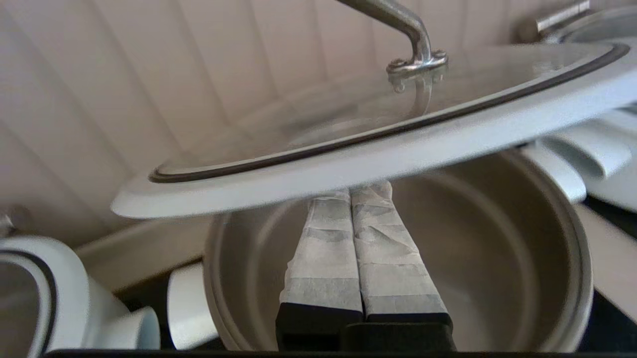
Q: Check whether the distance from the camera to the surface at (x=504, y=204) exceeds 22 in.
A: no
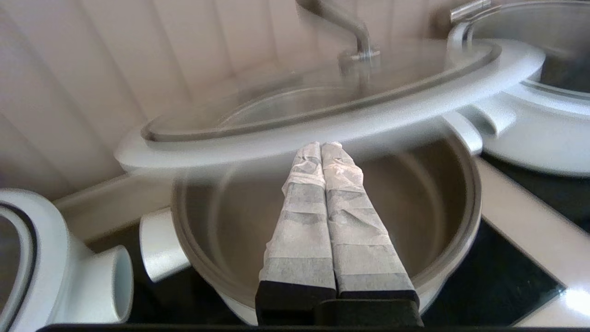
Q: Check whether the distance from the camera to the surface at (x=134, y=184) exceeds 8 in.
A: yes
